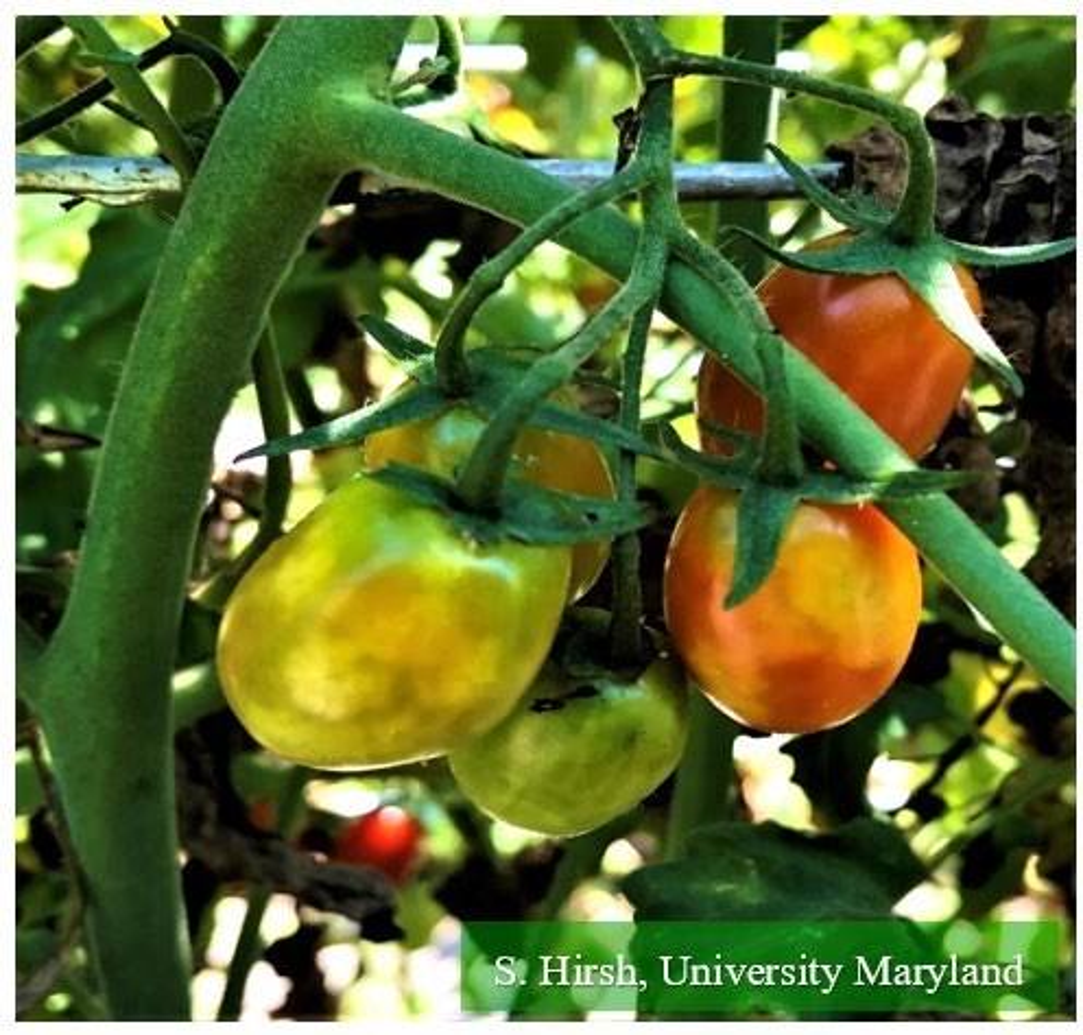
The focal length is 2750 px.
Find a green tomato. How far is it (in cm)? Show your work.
Location: (385, 634)
Endpoints: (219, 673), (564, 590)
Size in pixels = √((564 - 219)² + (673 - 590)²) = 355 px
Real size ≈ 3.5 cm
Depth = focal length · real size / size in pixels = 2750 · 3.5 / 355 = 27.1 cm
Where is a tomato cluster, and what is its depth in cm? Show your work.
Location: (494, 610)
Endpoints: (252, 728), (966, 374)
Size in pixels = √((966 - 252)² + (728 - 374)²) = 797 px
Real size ≈ 8.2 cm
Depth = focal length · real size / size in pixels = 2750 · 8.2 / 797 = 28.3 cm
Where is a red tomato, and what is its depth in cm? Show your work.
Location: (854, 352)
Endpoints: (704, 359), (968, 350)
Size in pixels = √((968 - 704)² + (359 - 350)²) = 264 px
Real size ≈ 2.9 cm
Depth = focal length · real size / size in pixels = 2750 · 2.9 / 264 = 30.2 cm
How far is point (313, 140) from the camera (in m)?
0.299
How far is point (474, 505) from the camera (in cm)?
27.0
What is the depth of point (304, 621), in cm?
27.2
